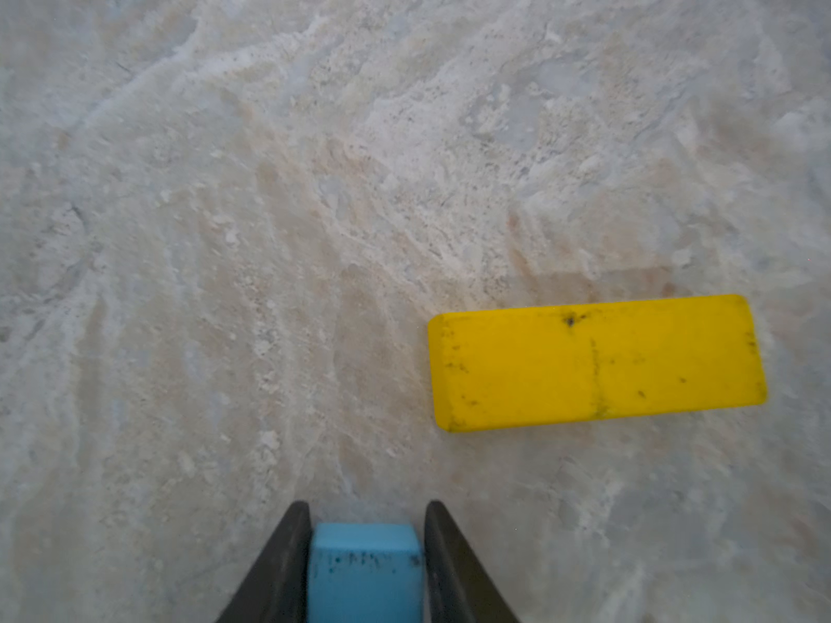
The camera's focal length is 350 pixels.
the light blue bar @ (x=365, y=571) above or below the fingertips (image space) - below
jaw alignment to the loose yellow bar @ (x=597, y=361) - right by 6.2 centimeters, up by 3.5 centimeters
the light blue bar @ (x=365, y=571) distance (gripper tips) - 1.6 centimeters
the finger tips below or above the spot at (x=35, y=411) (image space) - below
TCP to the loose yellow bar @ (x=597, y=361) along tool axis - 1.8 centimeters
